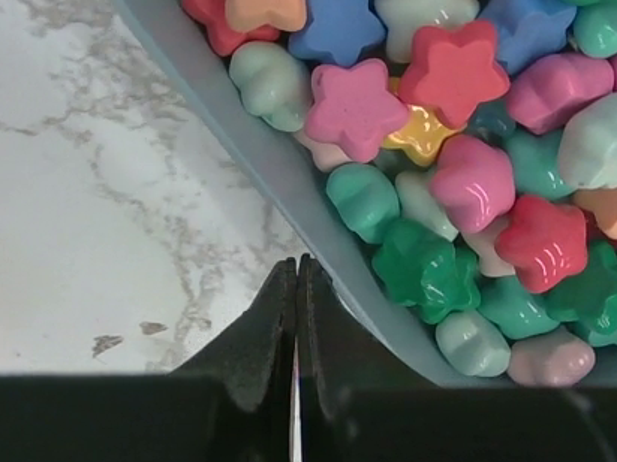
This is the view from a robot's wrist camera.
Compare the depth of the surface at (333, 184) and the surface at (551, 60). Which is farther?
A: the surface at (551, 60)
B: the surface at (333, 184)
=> B
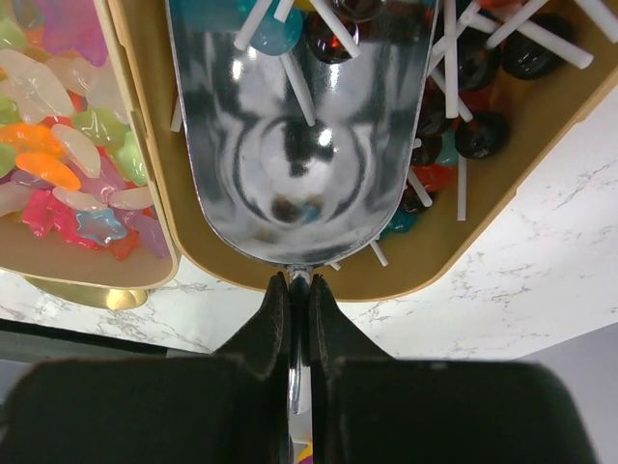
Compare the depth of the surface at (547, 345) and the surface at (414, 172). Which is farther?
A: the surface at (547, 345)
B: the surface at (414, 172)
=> A
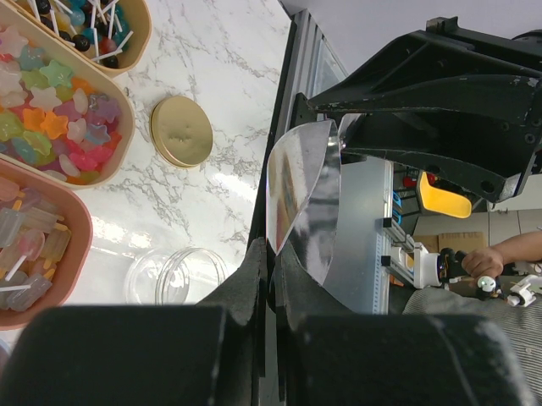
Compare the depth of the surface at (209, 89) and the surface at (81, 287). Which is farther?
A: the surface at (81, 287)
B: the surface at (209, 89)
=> B
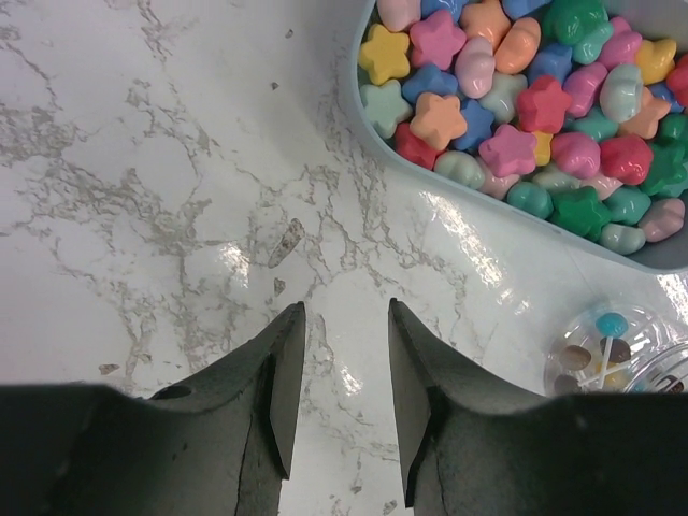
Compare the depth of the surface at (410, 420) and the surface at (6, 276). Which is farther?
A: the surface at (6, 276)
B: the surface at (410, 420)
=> A
